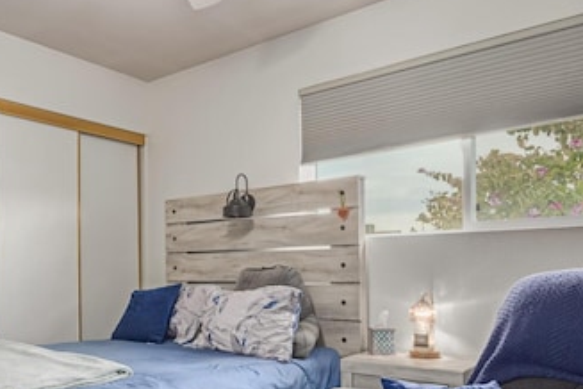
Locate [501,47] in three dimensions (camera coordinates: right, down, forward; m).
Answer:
(0.99, -0.69, 2.94)

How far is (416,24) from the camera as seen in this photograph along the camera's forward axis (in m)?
3.18

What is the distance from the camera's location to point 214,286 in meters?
3.32

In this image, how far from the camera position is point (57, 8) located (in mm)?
3106

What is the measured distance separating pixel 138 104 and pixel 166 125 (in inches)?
11.9

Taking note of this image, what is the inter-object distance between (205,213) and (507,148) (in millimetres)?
1852

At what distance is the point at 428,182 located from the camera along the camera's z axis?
3.15 m

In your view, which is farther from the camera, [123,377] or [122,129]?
[122,129]

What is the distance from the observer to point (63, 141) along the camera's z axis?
3.66 meters

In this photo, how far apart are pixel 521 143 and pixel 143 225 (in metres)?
2.65

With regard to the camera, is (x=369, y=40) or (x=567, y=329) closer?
(x=567, y=329)

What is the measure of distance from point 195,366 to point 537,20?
222cm

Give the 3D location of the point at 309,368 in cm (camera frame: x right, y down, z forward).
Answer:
(8, 84, 262)

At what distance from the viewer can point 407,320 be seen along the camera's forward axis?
300 centimetres

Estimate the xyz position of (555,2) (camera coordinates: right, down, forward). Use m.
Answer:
(1.17, -0.84, 2.82)

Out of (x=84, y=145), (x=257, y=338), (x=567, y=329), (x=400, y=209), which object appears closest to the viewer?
(x=567, y=329)

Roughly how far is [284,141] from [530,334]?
202 cm

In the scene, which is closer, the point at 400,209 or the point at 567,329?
the point at 567,329

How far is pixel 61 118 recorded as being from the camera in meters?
3.65

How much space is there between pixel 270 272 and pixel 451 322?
1.02 meters

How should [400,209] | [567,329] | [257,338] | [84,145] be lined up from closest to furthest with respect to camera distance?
[567,329], [257,338], [400,209], [84,145]

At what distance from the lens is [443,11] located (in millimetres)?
3111

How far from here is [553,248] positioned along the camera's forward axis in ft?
8.80
